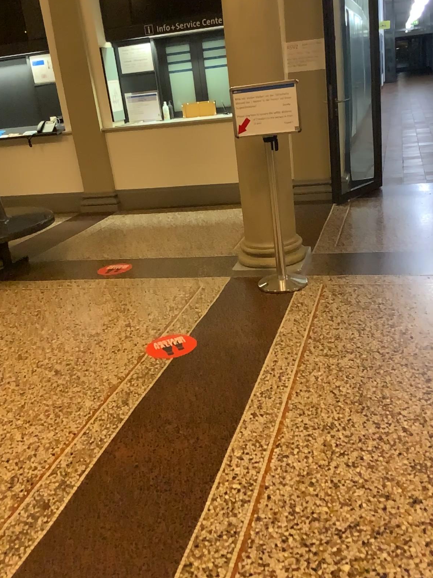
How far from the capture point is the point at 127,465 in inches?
94.1

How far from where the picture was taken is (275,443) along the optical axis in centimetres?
241

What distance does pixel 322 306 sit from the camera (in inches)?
144

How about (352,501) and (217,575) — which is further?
(352,501)

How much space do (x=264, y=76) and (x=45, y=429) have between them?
262cm

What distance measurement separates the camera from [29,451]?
8.40 ft

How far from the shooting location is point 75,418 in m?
2.76

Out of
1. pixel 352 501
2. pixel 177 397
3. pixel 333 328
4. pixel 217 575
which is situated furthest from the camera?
pixel 333 328

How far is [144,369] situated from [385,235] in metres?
2.61

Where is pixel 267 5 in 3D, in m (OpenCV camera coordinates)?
(0.34, -1.88, 3.80)

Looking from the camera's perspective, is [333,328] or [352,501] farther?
[333,328]

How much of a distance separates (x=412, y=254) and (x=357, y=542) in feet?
9.46

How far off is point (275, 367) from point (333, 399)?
1.42ft

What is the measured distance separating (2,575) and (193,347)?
1.62 m

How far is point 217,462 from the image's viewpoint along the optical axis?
2.34m

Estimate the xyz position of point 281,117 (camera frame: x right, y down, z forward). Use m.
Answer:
(0.41, -1.09, 3.67)

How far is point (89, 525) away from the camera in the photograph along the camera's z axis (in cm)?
210

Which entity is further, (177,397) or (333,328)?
(333,328)

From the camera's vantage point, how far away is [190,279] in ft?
14.5

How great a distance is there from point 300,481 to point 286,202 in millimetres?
2269

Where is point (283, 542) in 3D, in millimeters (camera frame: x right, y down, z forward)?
(219, 821, 1913)

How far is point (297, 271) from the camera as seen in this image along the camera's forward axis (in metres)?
4.21

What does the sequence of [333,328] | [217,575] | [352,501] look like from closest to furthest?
[217,575] < [352,501] < [333,328]
